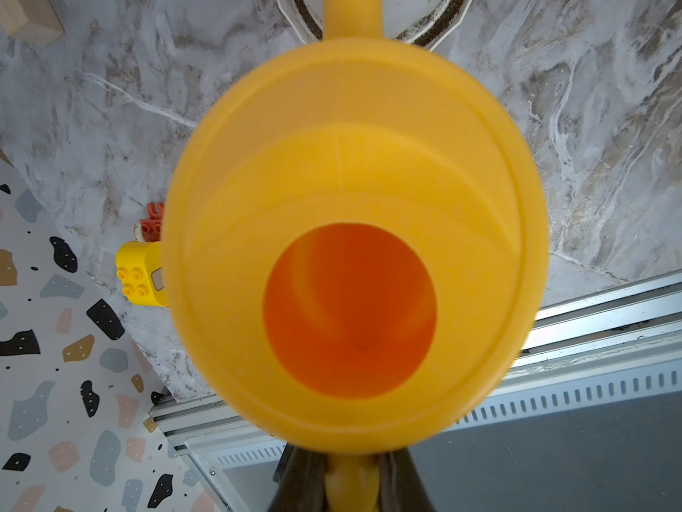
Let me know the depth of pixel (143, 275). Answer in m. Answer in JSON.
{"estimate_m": 0.280}
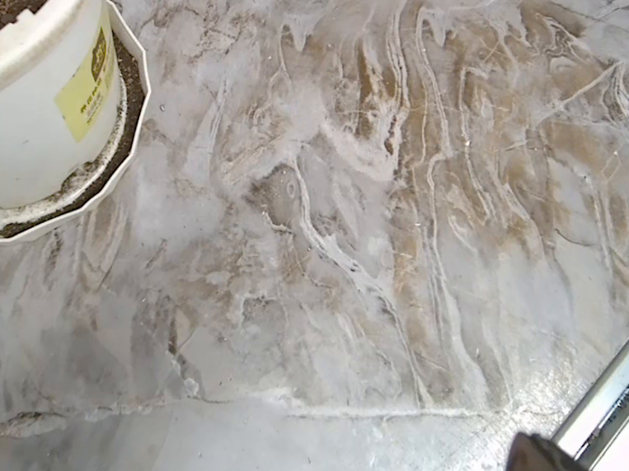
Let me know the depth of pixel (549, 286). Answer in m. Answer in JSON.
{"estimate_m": 0.335}
